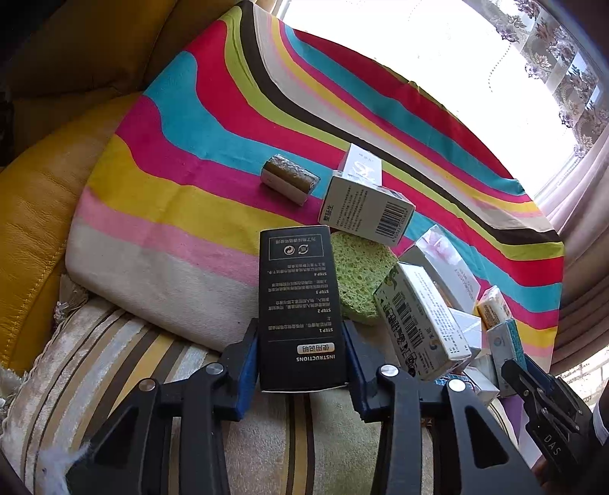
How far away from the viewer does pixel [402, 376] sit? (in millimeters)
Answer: 71
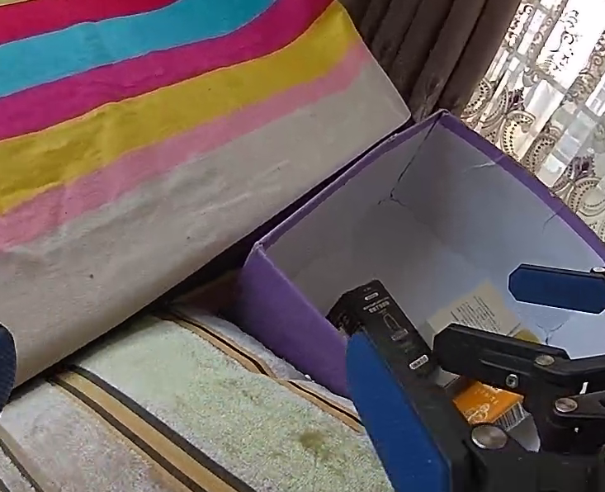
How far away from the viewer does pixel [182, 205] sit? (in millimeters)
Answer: 262
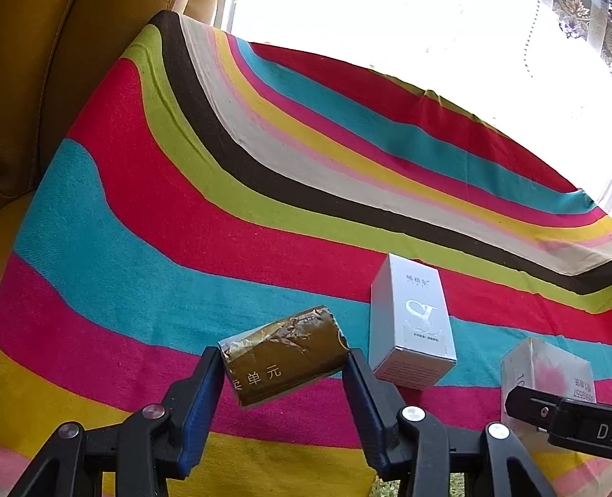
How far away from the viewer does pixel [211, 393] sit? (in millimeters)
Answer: 91
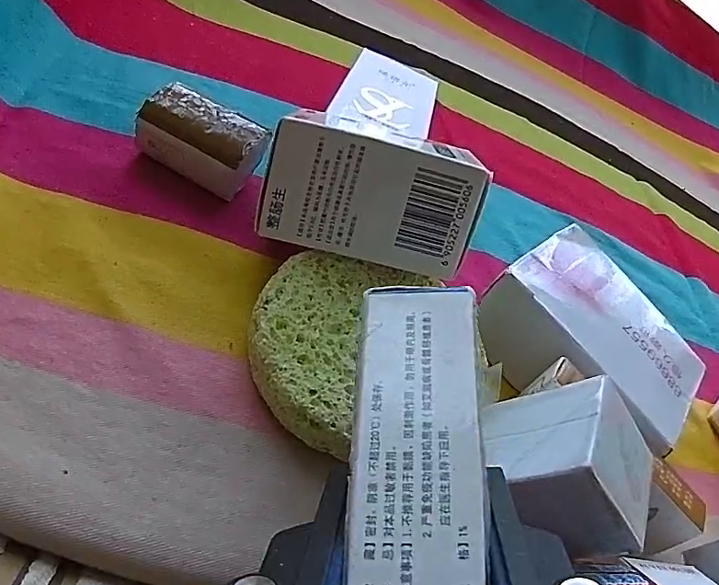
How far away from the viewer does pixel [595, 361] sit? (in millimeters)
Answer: 176
